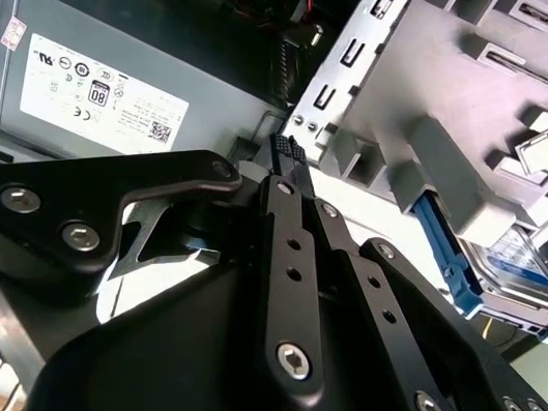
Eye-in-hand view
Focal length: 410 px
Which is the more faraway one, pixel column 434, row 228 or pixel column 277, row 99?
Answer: Between pixel column 434, row 228 and pixel column 277, row 99, the object deeper in the scene is pixel column 434, row 228.
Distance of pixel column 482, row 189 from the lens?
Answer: The estimated depth of pixel column 482, row 189 from the camera is 26 cm.
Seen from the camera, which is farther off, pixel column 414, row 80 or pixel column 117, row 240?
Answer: In this photo, of pixel column 414, row 80 and pixel column 117, row 240, the more distant one is pixel column 414, row 80.
